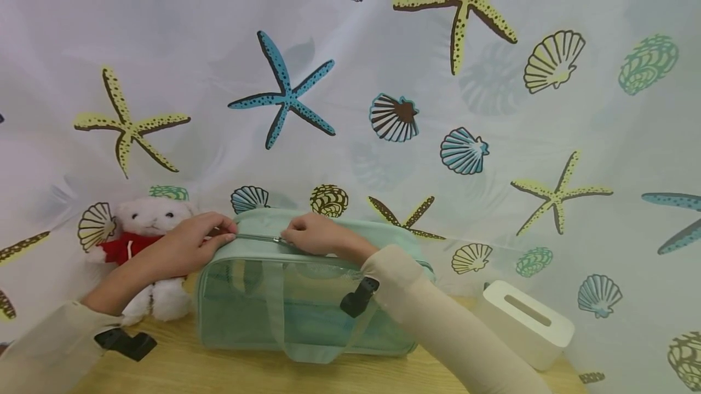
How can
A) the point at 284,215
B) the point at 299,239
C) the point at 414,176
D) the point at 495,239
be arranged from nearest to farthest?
the point at 299,239 → the point at 284,215 → the point at 414,176 → the point at 495,239

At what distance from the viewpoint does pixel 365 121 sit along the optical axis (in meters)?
0.537

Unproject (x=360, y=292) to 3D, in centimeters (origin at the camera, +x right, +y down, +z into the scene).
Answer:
(-1.3, 13.3, 35.7)

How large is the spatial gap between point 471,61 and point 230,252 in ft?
1.661

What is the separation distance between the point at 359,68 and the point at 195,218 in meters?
0.361

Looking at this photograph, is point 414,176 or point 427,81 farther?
point 414,176

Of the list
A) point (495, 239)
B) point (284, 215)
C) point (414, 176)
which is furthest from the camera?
point (495, 239)

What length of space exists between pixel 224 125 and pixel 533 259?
0.750 metres

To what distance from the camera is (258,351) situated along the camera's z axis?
51.2 centimetres

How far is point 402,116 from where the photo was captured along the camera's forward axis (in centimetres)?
53.4

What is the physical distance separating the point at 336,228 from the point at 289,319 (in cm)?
24.7

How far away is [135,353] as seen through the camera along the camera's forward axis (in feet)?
1.134

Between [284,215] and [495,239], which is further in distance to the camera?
[495,239]

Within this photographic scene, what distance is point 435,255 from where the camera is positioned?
70.5 centimetres

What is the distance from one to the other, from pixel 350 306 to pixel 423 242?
356mm

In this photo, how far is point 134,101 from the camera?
48.9 centimetres

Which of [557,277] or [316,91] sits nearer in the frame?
[316,91]

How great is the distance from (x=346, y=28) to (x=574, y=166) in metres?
0.515

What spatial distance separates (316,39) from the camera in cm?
47.4

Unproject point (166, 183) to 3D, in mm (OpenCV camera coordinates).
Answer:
(-437, -29, 624)

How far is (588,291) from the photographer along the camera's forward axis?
0.606 m

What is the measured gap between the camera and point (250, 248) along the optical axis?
432 mm

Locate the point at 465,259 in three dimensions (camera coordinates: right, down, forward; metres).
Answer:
(0.230, 0.174, 0.706)
